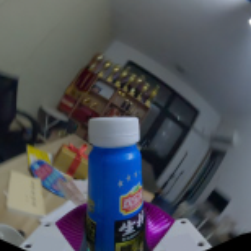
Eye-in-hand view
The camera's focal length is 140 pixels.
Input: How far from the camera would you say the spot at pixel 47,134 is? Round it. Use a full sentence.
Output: The distance from the camera to the spot at pixel 47,134 is 2.27 m.
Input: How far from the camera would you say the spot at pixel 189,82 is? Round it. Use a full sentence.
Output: The distance from the camera to the spot at pixel 189,82 is 3.32 m.
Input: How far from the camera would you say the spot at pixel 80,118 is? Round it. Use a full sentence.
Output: The distance from the camera to the spot at pixel 80,118 is 3.03 m.
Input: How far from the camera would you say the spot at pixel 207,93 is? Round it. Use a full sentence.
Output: The distance from the camera to the spot at pixel 207,93 is 3.19 m.
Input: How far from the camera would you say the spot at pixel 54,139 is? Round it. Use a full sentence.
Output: The distance from the camera to the spot at pixel 54,139 is 2.32 m.
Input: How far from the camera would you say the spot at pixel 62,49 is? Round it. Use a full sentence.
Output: The distance from the camera to the spot at pixel 62,49 is 1.86 m.
